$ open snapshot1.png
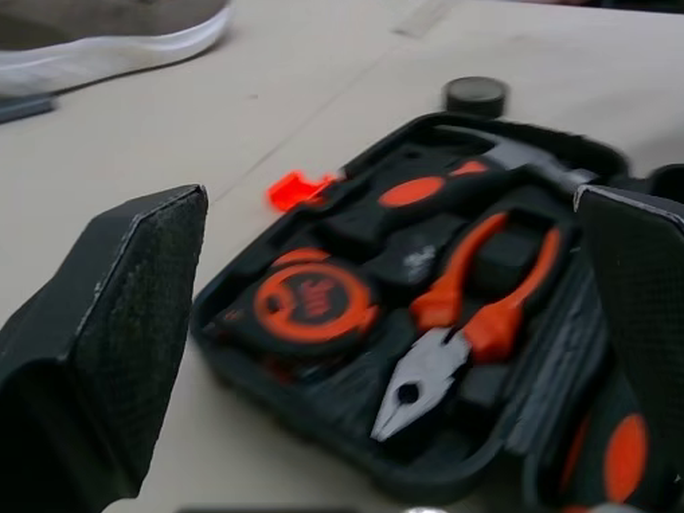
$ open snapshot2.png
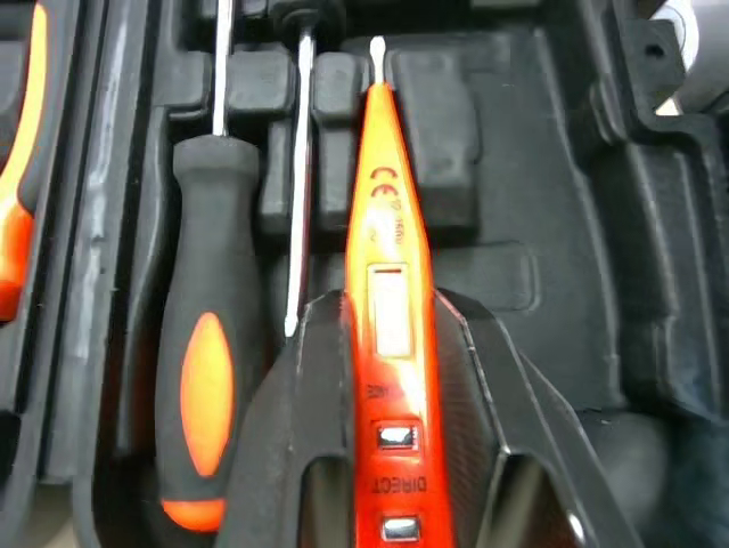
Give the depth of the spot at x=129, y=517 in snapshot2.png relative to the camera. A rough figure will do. It's about 9 centimeters away.
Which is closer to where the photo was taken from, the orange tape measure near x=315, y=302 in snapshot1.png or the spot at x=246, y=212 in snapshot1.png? The orange tape measure near x=315, y=302 in snapshot1.png is closest.
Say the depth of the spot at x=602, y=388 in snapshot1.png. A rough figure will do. About 19 centimeters from the camera.
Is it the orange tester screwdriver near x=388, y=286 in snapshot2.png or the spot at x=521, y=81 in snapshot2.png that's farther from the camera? The more distant is the spot at x=521, y=81 in snapshot2.png.
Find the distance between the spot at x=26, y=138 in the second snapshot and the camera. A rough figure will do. About 12 centimeters from the camera.
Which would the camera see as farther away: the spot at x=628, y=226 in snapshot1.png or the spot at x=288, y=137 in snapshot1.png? The spot at x=288, y=137 in snapshot1.png is further away.
